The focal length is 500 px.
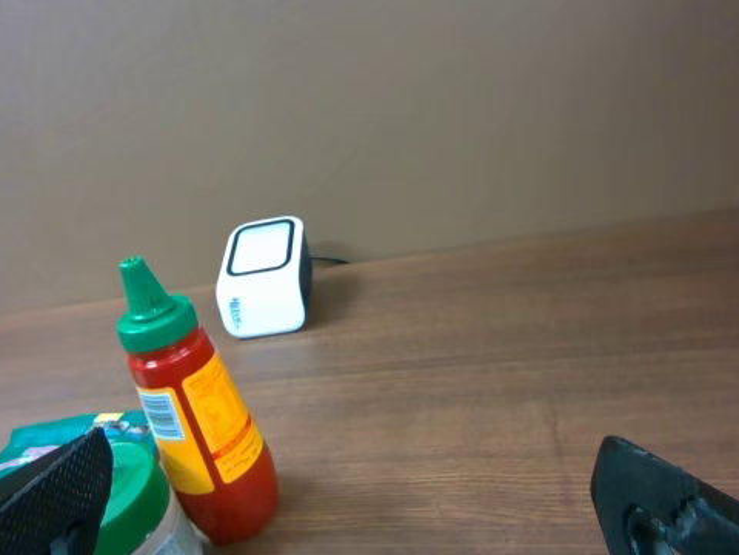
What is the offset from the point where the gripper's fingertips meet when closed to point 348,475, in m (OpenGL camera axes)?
(-0.011, -0.097, -0.237)

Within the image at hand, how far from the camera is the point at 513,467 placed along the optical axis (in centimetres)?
31.3

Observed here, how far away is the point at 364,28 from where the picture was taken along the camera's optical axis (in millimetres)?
517

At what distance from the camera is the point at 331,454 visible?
1.155 feet

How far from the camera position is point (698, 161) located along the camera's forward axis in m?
0.553

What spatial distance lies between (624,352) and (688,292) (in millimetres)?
110

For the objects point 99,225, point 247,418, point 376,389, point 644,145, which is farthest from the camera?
point 99,225

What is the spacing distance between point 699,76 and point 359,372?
0.455 metres

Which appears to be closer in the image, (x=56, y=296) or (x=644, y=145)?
(x=644, y=145)

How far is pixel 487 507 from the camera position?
291 mm

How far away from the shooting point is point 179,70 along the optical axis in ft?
1.807

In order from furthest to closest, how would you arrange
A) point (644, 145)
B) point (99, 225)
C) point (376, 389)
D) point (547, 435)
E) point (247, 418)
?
1. point (99, 225)
2. point (644, 145)
3. point (376, 389)
4. point (547, 435)
5. point (247, 418)

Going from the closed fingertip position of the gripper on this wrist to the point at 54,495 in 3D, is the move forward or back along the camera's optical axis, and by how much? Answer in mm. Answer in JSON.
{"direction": "back", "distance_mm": 19}

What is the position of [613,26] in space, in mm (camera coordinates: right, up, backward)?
(242, 248, -499)

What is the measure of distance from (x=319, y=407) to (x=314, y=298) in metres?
0.194

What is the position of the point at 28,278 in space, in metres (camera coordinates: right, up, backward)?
(-0.493, -0.001, -0.699)

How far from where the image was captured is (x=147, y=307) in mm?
244

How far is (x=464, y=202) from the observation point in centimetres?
59.7

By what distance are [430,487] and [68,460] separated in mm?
266

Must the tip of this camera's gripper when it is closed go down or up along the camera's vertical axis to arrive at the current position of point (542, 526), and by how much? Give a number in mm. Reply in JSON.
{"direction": "down", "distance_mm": 101}

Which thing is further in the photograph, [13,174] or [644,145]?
[13,174]

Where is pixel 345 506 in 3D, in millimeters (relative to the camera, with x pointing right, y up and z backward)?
(-15, -142, -309)

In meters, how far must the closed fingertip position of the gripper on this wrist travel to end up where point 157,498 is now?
0.195

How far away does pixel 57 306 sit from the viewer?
71.5 cm

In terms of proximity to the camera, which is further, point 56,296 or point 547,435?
point 56,296

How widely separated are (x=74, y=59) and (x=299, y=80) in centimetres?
26.2

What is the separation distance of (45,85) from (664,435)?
0.699 meters
